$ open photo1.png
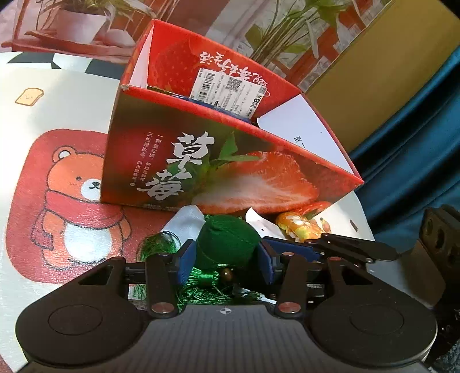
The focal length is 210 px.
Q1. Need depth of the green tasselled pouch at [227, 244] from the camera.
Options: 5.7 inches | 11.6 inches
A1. 5.7 inches

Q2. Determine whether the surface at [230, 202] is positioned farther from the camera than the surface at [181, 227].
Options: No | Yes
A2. Yes

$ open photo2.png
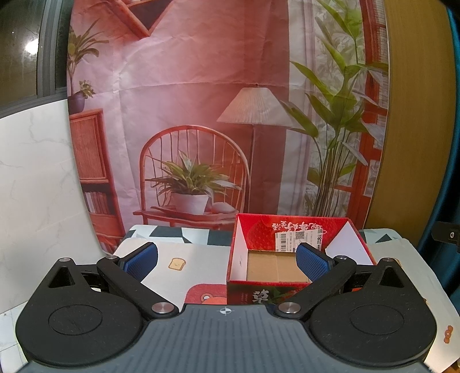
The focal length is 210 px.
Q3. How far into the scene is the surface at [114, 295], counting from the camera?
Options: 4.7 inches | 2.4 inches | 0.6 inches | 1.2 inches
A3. 2.4 inches

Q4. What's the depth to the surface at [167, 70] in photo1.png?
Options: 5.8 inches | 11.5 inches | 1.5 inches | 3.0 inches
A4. 11.5 inches

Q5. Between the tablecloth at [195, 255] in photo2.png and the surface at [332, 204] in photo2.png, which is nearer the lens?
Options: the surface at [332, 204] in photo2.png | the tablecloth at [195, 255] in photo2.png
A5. the tablecloth at [195, 255] in photo2.png

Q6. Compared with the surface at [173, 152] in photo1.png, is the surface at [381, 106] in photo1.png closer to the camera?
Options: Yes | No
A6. No

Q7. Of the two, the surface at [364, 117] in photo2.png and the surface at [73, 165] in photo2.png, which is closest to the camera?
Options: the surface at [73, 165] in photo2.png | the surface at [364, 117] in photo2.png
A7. the surface at [364, 117] in photo2.png

